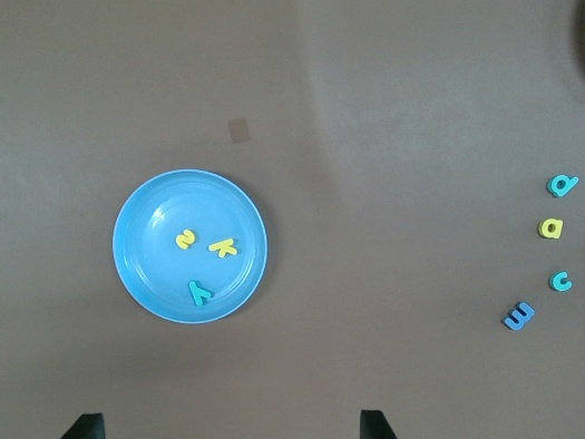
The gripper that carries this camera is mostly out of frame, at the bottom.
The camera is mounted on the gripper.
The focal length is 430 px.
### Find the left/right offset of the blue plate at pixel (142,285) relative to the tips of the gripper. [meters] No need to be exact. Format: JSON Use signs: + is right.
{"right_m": -0.15}

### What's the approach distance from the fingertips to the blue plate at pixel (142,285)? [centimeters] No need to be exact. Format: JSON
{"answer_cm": 41}

